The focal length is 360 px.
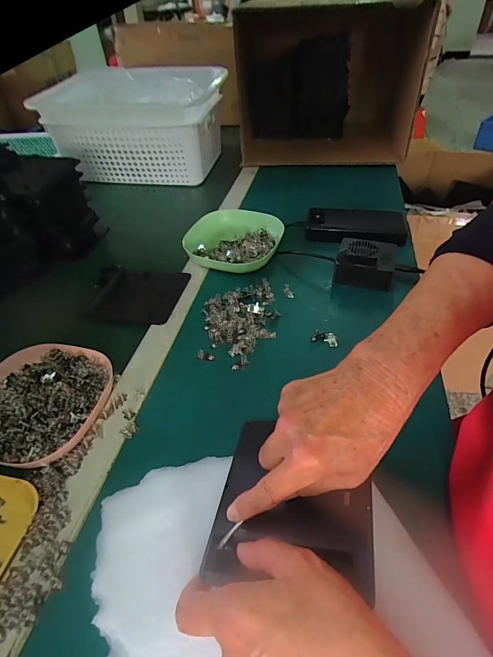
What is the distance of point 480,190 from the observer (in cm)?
121.0

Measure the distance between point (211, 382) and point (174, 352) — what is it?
64 millimetres

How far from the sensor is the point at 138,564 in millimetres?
258

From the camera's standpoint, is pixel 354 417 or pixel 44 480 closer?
pixel 354 417

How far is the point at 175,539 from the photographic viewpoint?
0.879 ft

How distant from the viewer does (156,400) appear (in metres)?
0.374

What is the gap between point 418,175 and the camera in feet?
4.043

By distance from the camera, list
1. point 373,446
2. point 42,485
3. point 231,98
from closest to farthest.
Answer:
point 373,446 < point 42,485 < point 231,98

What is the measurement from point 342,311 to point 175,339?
213 mm

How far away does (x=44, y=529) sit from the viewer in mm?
284

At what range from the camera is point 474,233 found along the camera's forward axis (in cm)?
30.0

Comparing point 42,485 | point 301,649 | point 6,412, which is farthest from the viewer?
point 6,412

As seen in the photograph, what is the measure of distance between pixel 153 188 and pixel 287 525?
0.747m

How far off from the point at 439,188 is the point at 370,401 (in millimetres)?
1263

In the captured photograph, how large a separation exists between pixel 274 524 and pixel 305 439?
80 mm

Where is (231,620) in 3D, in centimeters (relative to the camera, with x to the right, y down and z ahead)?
(-0.8, 14.9, 18.3)

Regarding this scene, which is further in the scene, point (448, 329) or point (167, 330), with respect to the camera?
point (167, 330)

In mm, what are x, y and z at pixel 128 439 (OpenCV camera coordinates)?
(-112, 106, 342)

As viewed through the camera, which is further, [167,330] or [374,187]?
[374,187]

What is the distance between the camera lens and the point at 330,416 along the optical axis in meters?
0.234

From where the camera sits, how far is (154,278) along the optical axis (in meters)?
0.535

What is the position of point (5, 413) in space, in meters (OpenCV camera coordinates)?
(-0.230, 0.081, 0.343)

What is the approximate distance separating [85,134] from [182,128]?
205 millimetres
